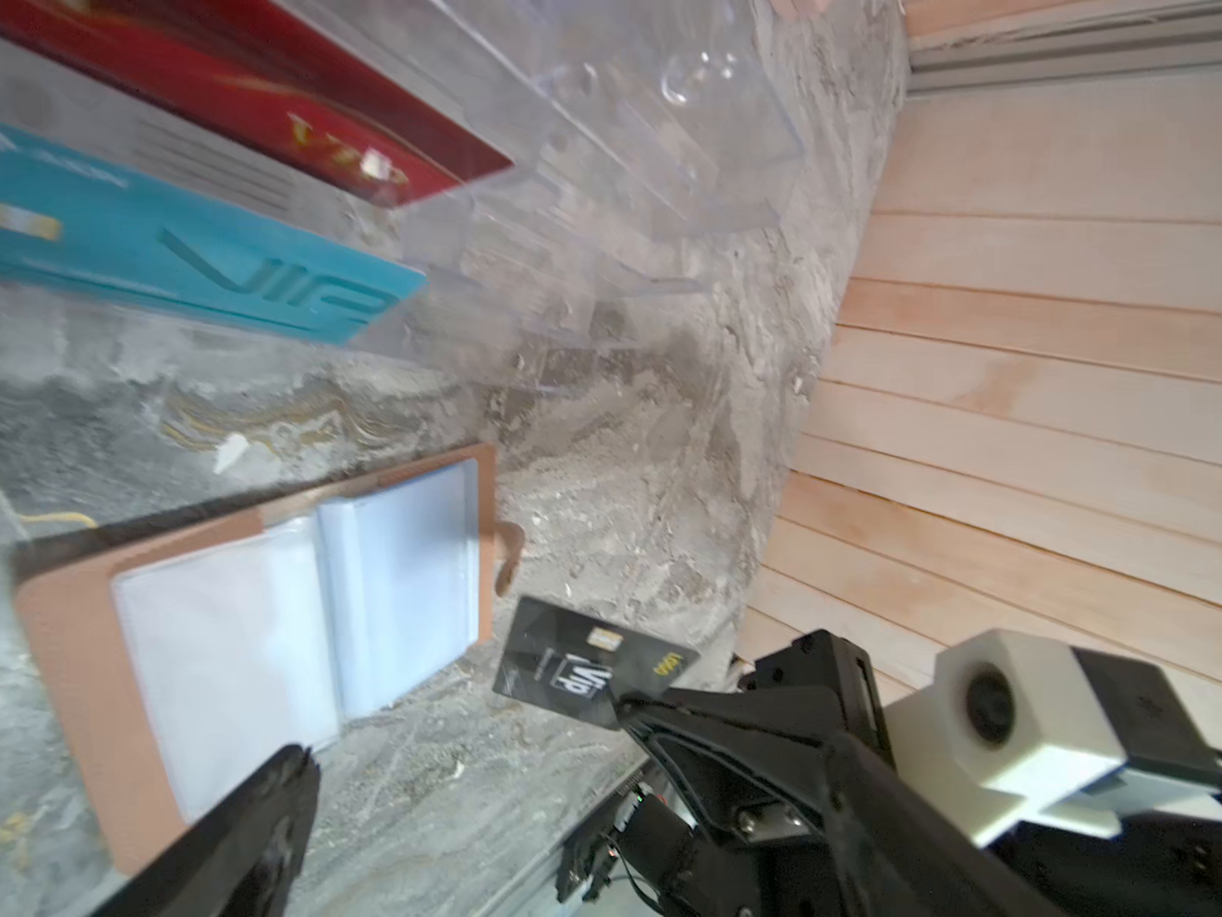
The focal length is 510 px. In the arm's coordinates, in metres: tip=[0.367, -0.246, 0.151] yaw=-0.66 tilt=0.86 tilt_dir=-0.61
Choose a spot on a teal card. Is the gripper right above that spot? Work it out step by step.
Teal card: at (52, 218)
Going straight down, the gripper lands at: (274, 519)
Offset right in the picture ≈ -0.032 m
Offset up in the picture ≈ 0.085 m
Picture right, in the arm's axes = (cos(yaw), sin(yaw)) = (cos(-0.66), sin(-0.66)) = (0.790, -0.613)
Picture up, in the arm's axes = (-sin(yaw), cos(yaw)) = (0.613, 0.790)
Move = offset right * picture right + offset up * picture up = -0.032 * (0.790, -0.613) + 0.085 * (0.613, 0.790) = (0.027, 0.087) m
Goal = tip + move = (0.367, -0.246) + (0.027, 0.087) = (0.394, -0.159) m
Length of the move = sqrt(0.027^2 + 0.087^2) = 0.091 m
Lined up (within 0.02 m)? 0.091 >= 0.02, so no
